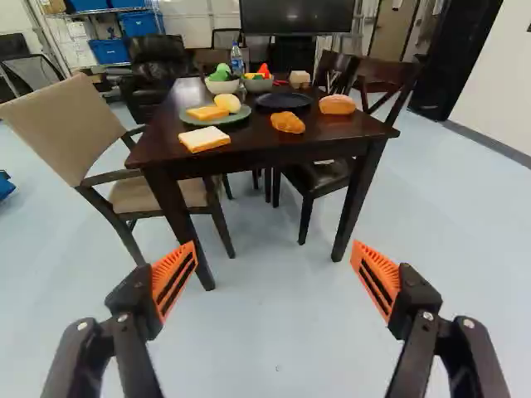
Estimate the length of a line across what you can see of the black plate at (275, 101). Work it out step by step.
Real span ≈ 24.7 cm
Opposite edges: (255, 101), (312, 101)
Span in the image = 312 - 255 = 57 px
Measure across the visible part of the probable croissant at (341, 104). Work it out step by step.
Real span ≈ 13.2 cm
Opposite edges: (319, 104), (355, 104)
Span in the image = 355 - 319 = 36 px
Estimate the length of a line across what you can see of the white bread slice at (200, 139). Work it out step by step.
Real span ≈ 11.7 cm
Opposite edges: (183, 144), (225, 134)
Span in the image = √((225 - 183)² + (144 - 134)²) = 43 px
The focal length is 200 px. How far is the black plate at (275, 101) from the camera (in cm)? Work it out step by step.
Depth = focal length × real span / span in the image = 200 × 24.7 / 57 = 86.7 cm
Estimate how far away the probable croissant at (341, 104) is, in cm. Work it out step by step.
Depth = focal length × real span / span in the image = 200 × 13.2 / 36 = 73.3 cm
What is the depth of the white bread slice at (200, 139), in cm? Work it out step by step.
Depth = focal length × real span / span in the image = 200 × 11.7 / 43 = 54.4 cm
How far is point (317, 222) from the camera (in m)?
1.359
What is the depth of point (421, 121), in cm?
290.3
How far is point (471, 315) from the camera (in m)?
0.920
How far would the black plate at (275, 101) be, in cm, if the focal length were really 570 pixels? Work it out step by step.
Depth = focal length × real span / span in the image = 570 × 24.7 / 57 = 247.0 cm
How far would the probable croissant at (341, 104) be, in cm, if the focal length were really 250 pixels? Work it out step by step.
Depth = focal length × real span / span in the image = 250 × 13.2 / 36 = 91.7 cm
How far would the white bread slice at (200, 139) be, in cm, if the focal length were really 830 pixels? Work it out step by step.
Depth = focal length × real span / span in the image = 830 × 11.7 / 43 = 225.8 cm
